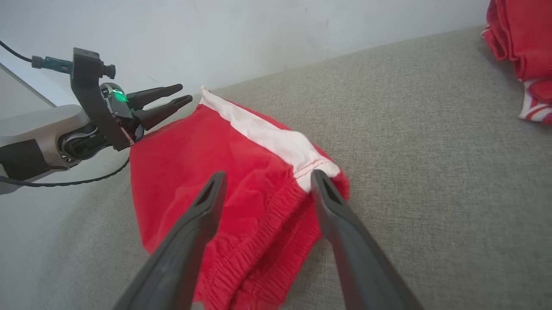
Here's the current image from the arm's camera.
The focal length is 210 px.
- Determine whether the point at (94, 286) is positioned at a distance of less than 7 inches from the camera.
[1] Yes
[2] No
- [2]
- distance from camera to the point at (280, 68)?
[1] 19.5 inches
[2] 11.3 inches
- [1]
- Estimate the distance from the camera to the point at (206, 44).
[1] 10.6 inches
[2] 19.2 inches
[3] 34.8 inches
[4] 63.0 inches
- [2]
- What depth does the camera see the point at (269, 19) at?
[1] 8.3 inches
[2] 2.1 inches
[3] 4.2 inches
[4] 16.3 inches
- [4]
